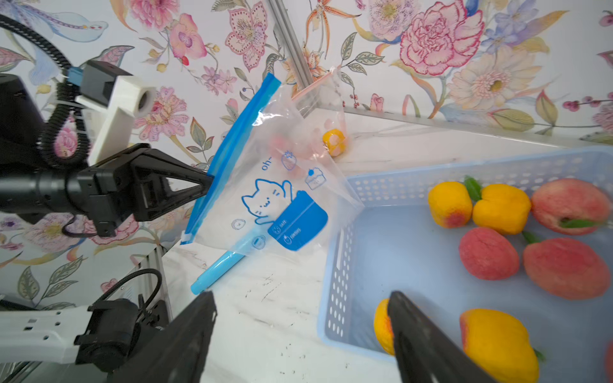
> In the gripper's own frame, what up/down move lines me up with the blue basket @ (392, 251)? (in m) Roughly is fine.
0.17 m down
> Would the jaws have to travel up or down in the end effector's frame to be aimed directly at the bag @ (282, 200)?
Down
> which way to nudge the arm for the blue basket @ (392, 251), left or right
Right
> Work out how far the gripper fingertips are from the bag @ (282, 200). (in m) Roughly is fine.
0.14 m
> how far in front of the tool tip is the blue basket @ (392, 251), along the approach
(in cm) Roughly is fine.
22 cm
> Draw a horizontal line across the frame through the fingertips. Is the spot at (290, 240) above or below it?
Above
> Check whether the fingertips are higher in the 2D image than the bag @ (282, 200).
No
